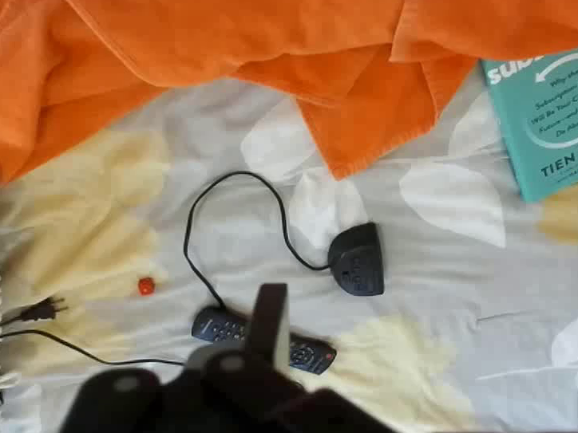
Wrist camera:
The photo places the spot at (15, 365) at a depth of 76.8 centimeters.
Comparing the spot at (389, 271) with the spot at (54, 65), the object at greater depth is the spot at (389, 271).
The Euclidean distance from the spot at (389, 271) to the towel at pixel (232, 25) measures 40.5 centimeters.
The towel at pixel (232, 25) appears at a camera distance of 51.1 centimeters.
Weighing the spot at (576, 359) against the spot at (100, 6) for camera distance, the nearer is the spot at (100, 6).
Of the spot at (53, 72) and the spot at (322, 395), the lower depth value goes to the spot at (322, 395).
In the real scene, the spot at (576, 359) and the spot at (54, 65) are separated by 88.5 centimeters, point to point.
